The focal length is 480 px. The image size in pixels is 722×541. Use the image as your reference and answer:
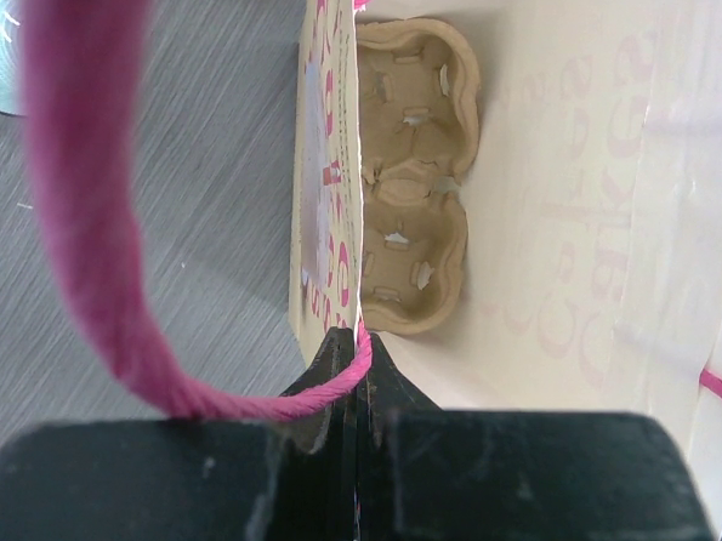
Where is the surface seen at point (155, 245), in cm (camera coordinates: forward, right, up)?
(36.8, -15.8, 1.9)

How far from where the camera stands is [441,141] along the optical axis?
13.83 inches

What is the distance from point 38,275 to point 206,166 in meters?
0.155

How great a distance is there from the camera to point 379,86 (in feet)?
1.132

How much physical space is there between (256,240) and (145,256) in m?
0.086

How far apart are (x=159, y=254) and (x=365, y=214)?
0.163 m

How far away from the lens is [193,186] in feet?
1.185

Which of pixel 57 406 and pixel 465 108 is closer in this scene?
pixel 465 108

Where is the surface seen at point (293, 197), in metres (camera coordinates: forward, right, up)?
(0.370, -0.052, 0.057)

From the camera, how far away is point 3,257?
1.173 feet

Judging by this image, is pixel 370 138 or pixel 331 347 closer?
pixel 331 347

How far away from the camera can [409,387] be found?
0.095 m

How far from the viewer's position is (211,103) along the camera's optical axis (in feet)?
1.149

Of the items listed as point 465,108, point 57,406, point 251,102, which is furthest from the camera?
point 57,406

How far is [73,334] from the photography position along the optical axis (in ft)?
1.232

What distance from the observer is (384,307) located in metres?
0.347

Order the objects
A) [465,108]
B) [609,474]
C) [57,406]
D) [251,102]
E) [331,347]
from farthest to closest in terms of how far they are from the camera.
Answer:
[57,406]
[251,102]
[465,108]
[331,347]
[609,474]

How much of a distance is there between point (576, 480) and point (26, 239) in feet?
1.384

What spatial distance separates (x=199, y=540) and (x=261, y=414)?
5.3cm

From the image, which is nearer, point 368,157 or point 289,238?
point 368,157

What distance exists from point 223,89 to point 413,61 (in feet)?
0.454

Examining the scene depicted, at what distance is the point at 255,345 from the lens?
393mm

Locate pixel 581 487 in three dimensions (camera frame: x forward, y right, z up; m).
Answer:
(0.031, 0.014, -0.014)
